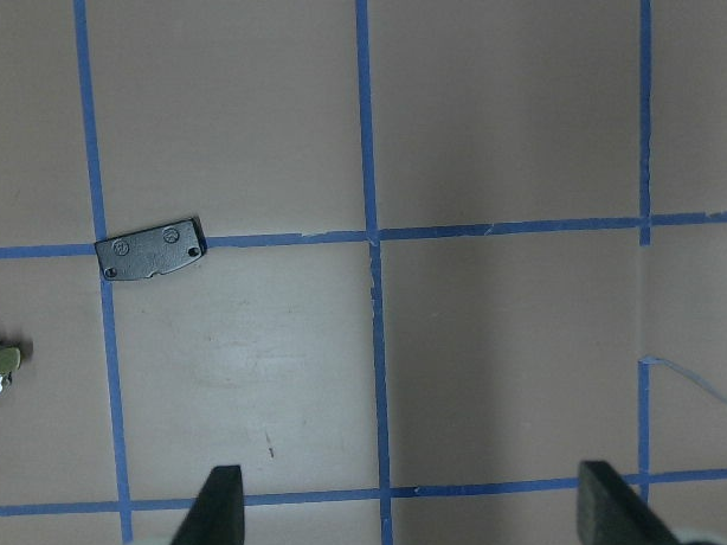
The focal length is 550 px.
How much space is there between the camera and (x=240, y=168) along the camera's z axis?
48.2 centimetres

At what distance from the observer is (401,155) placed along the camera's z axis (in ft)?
1.583

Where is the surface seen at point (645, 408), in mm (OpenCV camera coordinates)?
(260, 125, 503)

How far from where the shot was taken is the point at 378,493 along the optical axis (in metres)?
0.508

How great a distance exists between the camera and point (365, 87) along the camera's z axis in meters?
0.477

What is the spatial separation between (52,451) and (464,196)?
1.447ft

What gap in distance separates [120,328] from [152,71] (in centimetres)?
22.7

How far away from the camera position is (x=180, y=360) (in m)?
0.496

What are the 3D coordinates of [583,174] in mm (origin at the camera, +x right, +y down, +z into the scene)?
(194, -86, 485)

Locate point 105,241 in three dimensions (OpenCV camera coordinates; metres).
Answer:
(-0.224, -0.027, 0.478)

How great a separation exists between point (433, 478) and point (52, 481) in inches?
13.86

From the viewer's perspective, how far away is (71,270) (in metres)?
0.488

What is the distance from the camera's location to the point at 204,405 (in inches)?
19.67

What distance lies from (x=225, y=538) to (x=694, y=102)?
52.2cm

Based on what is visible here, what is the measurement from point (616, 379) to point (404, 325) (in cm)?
20.1

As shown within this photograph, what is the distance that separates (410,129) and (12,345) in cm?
40.4

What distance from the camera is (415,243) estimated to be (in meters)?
0.489

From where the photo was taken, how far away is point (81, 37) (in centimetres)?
47.0
